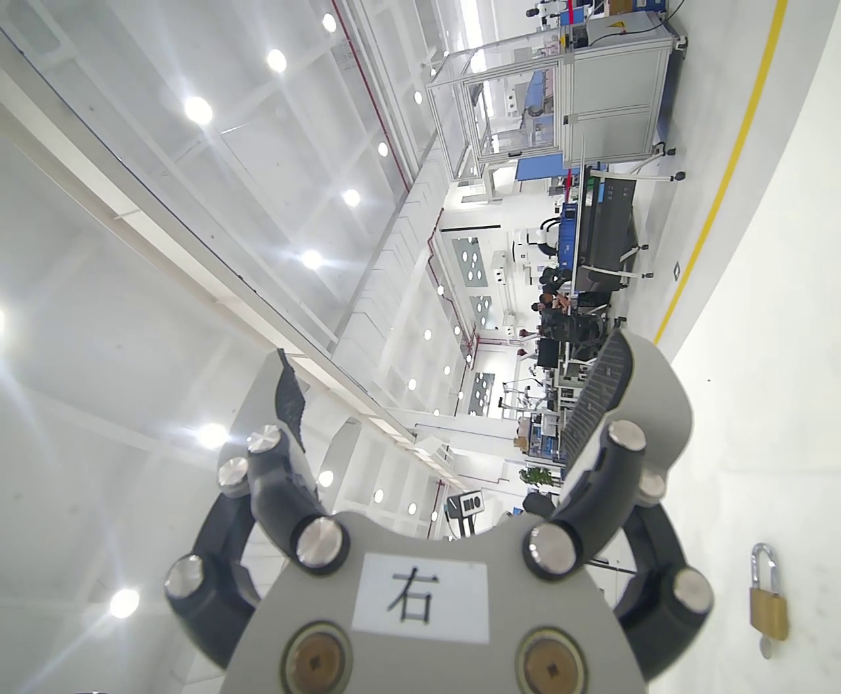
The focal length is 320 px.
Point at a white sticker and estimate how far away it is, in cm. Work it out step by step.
Position in the image: (407, 596)
Edges: (358, 592), (488, 604)
Apparent size = sqrt((488 - 358)^2 + (604 - 592)^2) = 131 px
Real size: about 2.2 cm
Depth = focal length * real size / apparent size = 320 * 2.2 / 131 = 5.4 cm
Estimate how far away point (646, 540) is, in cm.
6.9
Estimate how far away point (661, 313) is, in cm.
258.9
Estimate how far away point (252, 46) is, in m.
3.381
